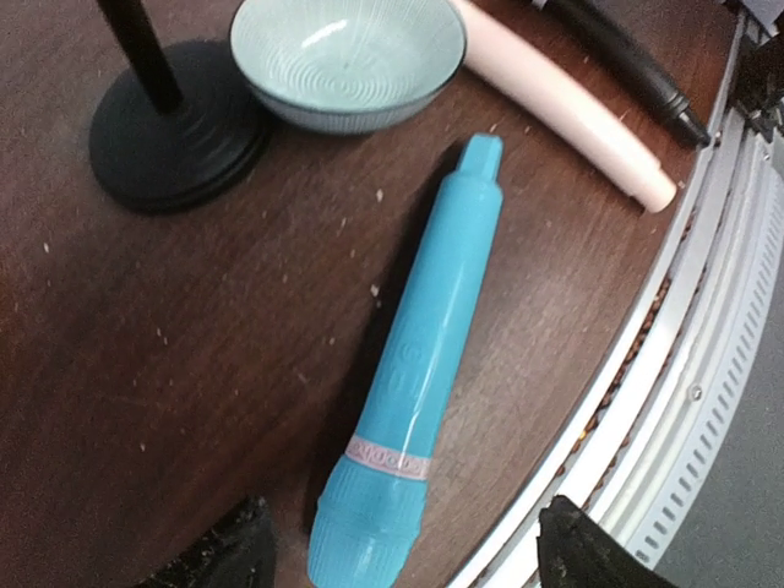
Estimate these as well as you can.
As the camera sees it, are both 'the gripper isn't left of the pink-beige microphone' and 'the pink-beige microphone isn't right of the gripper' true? No
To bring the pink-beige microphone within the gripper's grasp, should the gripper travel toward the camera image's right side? Yes
